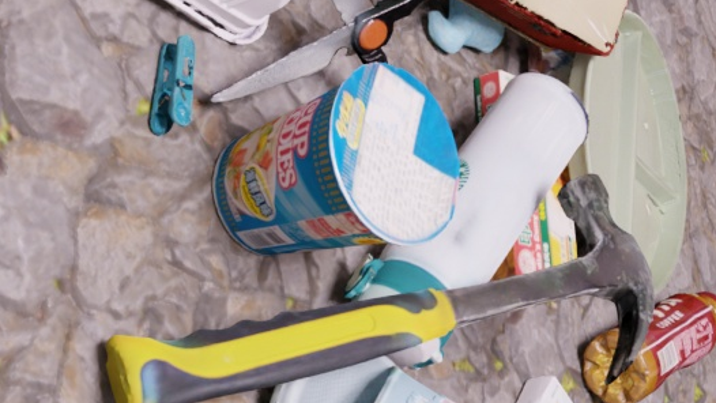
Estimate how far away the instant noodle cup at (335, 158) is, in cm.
67.8
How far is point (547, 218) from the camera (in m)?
0.90
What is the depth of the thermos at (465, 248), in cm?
79.3
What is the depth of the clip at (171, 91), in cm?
66.4
